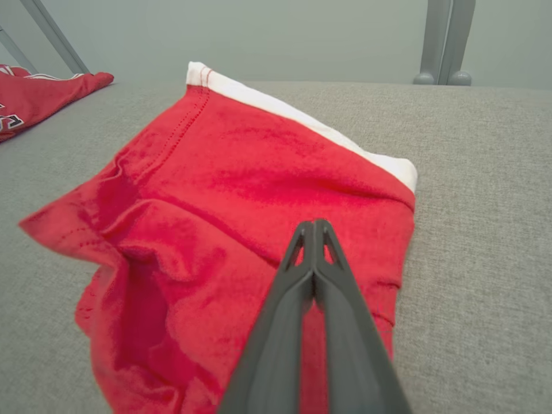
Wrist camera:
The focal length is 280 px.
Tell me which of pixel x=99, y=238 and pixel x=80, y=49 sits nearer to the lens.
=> pixel x=99, y=238
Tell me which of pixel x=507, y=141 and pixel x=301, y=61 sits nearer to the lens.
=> pixel x=507, y=141
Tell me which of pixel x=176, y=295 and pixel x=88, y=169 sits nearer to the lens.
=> pixel x=176, y=295
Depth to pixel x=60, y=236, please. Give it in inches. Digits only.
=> 5.2
